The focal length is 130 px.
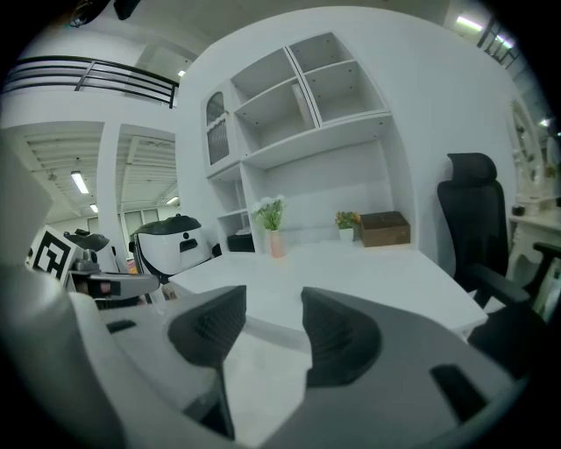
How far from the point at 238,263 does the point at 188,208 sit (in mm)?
1197

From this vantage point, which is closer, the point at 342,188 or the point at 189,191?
the point at 342,188

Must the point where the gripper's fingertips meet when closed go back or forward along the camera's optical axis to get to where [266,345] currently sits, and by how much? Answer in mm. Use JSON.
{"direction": "forward", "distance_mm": 174}

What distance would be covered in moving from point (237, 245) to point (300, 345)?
24.88 inches

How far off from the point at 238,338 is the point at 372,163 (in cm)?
92.4

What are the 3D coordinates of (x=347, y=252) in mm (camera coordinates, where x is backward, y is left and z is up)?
(-490, -295, -111)

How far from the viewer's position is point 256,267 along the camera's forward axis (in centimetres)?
53.6

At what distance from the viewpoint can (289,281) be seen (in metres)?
0.38

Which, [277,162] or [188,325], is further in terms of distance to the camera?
[277,162]

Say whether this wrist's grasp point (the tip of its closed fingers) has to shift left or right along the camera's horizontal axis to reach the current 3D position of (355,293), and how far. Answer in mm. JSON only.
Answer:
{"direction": "right", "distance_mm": 195}

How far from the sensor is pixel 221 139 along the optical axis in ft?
2.15

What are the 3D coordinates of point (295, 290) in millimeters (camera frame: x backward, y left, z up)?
(-328, -56, -176)

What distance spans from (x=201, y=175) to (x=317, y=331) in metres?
1.44

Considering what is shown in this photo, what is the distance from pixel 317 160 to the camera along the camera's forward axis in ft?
2.25

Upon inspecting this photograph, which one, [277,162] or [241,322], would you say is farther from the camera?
[277,162]

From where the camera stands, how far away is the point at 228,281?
43.3 cm

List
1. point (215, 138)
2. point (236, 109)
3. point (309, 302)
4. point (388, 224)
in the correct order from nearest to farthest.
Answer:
point (309, 302) < point (388, 224) < point (236, 109) < point (215, 138)

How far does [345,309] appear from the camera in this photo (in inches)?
2.38

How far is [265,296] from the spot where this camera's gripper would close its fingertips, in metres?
0.26

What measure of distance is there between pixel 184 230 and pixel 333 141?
113.0 cm

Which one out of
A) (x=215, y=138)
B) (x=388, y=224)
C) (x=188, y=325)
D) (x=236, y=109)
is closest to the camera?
(x=188, y=325)

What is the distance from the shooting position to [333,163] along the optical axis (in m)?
0.65

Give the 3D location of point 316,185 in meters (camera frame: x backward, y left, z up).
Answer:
(-0.715, -0.239, 0.223)

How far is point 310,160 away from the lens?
703mm

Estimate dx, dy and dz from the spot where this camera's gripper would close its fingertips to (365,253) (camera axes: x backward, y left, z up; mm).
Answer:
(-324, -348, -56)

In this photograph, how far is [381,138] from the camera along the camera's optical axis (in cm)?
47.1

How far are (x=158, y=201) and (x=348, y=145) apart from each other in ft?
17.99
